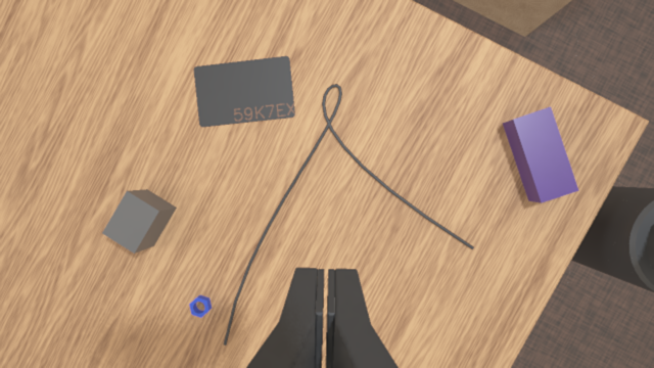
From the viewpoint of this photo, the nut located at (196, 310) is 38 cm away.
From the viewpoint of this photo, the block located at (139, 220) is 35 cm away.
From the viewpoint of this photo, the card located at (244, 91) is 38 cm away.
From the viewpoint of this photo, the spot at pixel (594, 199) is 36 cm away.
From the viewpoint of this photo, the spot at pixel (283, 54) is 37 cm away.
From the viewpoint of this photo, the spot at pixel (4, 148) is 39 cm away.
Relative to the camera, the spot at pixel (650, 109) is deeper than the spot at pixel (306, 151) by 61 cm.
